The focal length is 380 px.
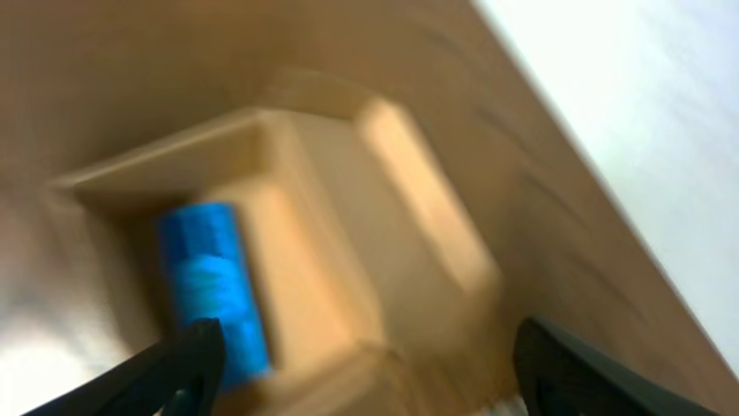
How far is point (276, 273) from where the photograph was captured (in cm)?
33.2

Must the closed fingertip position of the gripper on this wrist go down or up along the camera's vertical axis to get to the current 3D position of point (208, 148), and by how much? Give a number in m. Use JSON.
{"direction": "up", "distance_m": 0.077}

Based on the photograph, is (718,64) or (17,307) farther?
(718,64)

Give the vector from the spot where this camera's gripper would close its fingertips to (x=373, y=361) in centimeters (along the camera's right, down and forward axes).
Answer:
(0.7, 10.2, 23.6)

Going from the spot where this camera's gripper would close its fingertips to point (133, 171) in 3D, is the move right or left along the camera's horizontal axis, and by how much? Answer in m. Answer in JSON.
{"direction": "left", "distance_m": 0.155}

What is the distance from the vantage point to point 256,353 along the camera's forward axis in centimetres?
29.1

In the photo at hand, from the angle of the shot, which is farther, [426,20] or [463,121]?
[426,20]

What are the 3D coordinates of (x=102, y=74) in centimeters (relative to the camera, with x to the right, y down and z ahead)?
(-24.6, -12.3, 34.6)

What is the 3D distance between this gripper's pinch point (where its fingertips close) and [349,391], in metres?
0.256

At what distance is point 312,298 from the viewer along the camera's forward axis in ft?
1.093

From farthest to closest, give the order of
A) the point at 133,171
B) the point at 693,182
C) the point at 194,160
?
the point at 693,182, the point at 194,160, the point at 133,171

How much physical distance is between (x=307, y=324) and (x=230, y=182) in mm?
147

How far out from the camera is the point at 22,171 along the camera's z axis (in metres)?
0.307

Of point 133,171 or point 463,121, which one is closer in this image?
point 133,171

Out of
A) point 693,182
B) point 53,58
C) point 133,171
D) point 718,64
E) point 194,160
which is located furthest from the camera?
point 693,182

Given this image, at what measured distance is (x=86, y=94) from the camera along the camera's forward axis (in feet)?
1.107

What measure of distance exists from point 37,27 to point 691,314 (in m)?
0.747

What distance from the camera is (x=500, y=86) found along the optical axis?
461 mm

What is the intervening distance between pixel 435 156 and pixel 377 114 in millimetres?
78

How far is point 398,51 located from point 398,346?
0.324 m

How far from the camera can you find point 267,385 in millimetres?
305

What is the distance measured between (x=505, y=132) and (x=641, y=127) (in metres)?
0.135

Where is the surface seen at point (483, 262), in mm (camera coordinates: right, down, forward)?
(120, 58, 385)

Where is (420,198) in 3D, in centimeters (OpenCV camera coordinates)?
(5.4, -0.8, 37.2)

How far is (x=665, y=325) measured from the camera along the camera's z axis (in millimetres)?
418

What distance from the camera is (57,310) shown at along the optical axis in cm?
28.5

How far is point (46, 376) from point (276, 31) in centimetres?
36.8
